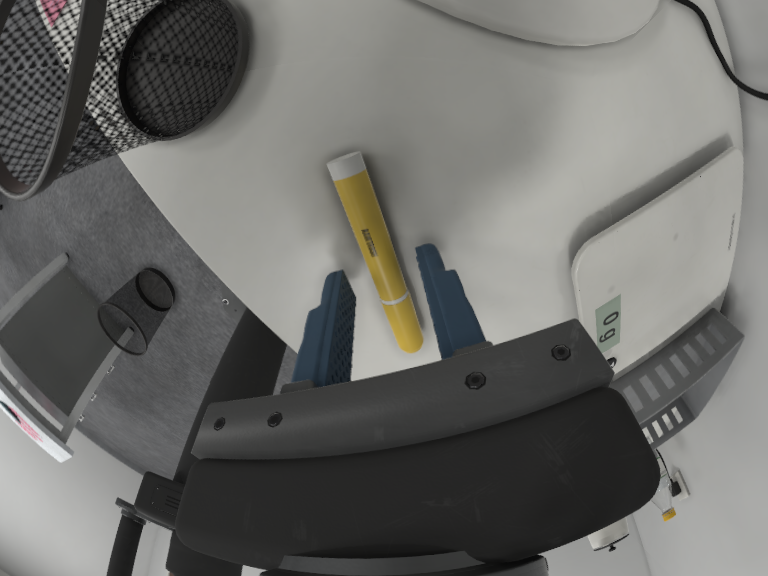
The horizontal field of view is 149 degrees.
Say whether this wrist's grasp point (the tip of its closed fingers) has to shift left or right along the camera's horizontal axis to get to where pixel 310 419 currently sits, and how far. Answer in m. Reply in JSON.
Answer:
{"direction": "left", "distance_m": 0.018}

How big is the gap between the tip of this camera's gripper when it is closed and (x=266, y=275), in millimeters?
71

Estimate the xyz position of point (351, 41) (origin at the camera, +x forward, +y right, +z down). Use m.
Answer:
(0.099, -0.014, -0.110)

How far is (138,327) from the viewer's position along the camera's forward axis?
2.531 ft

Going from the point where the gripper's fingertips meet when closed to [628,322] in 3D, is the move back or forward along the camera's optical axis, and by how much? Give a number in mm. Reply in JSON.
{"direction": "forward", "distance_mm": 23}

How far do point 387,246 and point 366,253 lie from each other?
0.011 m

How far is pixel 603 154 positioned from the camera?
4.95 inches

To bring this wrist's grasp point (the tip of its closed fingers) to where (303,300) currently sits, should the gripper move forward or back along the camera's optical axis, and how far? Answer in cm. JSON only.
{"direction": "forward", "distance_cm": 2.3}

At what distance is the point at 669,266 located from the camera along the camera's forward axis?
0.148m

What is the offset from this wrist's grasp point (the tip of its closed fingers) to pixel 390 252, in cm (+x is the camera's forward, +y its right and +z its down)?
(-0.8, 0.3, -1.0)

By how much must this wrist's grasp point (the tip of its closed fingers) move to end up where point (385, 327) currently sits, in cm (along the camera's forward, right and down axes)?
(3.7, 0.1, 3.3)

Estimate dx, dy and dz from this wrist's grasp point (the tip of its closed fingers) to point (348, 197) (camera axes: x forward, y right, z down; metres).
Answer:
(-0.027, -0.016, -0.033)

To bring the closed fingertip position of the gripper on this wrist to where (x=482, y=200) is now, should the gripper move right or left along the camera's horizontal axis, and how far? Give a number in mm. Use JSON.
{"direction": "right", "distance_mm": 52}

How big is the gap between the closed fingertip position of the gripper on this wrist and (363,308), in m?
0.036

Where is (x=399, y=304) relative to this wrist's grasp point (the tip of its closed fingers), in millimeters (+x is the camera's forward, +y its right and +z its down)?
(6, 8, 17)

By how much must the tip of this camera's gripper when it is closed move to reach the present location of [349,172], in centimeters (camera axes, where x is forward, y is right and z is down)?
(-3.4, -1.5, -4.2)

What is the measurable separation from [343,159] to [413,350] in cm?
11.8

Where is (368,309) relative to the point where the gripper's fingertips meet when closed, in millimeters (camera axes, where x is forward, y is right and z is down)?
(28, -10, 21)

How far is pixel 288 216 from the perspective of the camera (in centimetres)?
14.7
